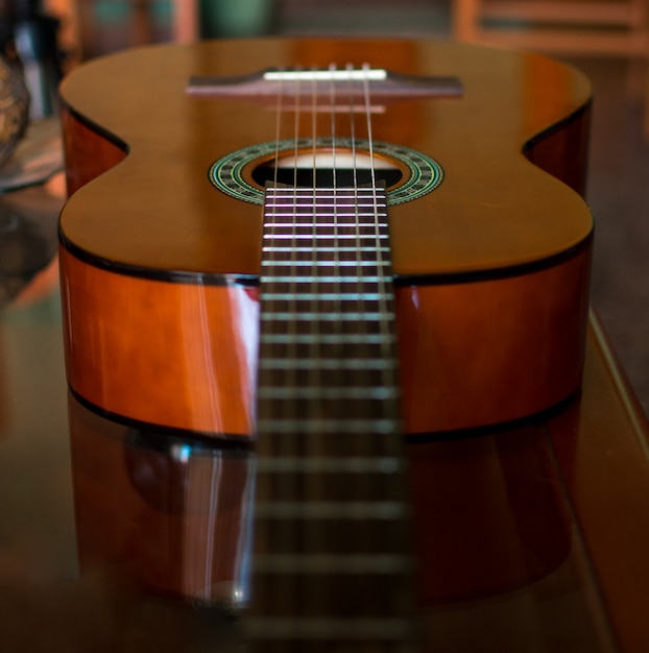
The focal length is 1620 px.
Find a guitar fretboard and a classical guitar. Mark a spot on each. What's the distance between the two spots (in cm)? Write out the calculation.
Guitar fretboard: at (329, 432), depth ≈ 66.0 cm
Classical guitar: at (323, 282), depth ≈ 76.0 cm
Offset across the image ≈ 6.4 cm
Depth offset = 76.0 − 66.0 = 10.0 cm
Distance = √(offset across the image² + depth offset²) = √(6.4² + 10.0²) = 11.9 cm
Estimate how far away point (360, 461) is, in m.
0.643
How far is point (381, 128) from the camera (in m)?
1.010
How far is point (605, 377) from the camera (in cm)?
87.0
